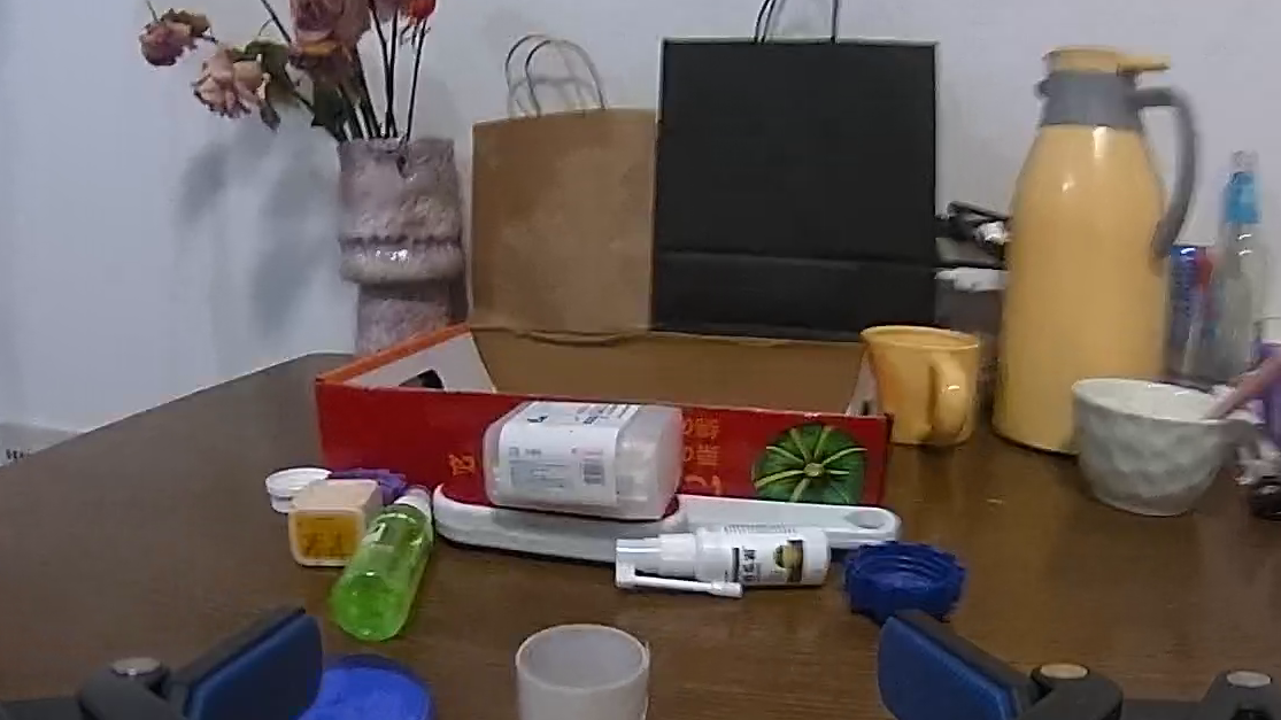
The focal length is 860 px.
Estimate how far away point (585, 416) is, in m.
0.406
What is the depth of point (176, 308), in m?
1.063
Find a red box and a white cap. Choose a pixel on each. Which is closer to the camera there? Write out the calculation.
Red box: at (413, 407), depth ≈ 46.8 cm
White cap: at (585, 676), depth ≈ 28.9 cm
Comparison: 28.9 < 46.8
Closer to the camera: white cap
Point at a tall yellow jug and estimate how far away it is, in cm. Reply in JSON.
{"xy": [1095, 230], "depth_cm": 53.2}
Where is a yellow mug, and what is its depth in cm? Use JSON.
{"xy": [923, 365], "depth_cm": 58.8}
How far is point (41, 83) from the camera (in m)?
1.048
